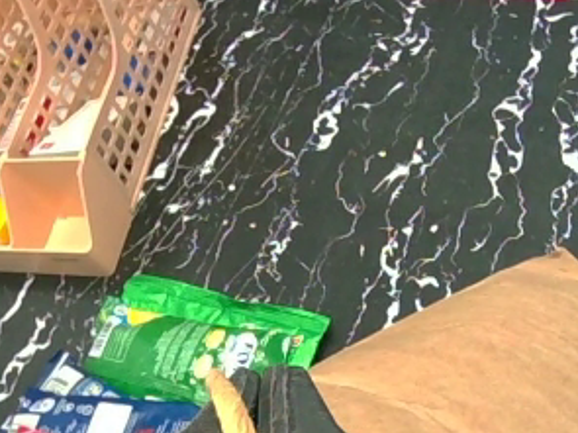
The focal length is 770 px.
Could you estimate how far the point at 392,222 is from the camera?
62.1 centimetres

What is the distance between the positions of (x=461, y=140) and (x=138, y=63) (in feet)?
0.99

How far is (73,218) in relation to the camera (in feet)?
2.35

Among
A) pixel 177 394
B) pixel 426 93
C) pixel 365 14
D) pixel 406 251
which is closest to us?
pixel 177 394

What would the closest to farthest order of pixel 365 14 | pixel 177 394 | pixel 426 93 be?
pixel 177 394 → pixel 426 93 → pixel 365 14

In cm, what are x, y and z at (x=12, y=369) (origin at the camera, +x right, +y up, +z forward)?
(-23.6, -13.1, 65.3)

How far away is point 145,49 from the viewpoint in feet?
2.42

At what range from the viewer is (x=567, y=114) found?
62.8cm

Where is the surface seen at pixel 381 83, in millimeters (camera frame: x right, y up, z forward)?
(83, 118, 705)

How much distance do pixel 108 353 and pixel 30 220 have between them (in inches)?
6.61

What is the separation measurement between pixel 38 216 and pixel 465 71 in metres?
0.40

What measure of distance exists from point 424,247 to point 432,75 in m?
0.18

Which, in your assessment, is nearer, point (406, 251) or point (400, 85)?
point (406, 251)

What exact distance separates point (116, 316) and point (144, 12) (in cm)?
28.8

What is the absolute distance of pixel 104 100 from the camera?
26.52 inches

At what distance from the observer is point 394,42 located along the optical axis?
72.8 centimetres

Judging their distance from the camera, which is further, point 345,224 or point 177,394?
point 345,224

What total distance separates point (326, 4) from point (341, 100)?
12.9cm

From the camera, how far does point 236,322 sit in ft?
1.92

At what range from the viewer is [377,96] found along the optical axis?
697mm

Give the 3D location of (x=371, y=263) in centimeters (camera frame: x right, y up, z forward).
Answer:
(6.5, -3.7, 60.5)

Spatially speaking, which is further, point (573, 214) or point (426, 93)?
point (426, 93)

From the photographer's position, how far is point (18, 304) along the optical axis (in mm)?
690
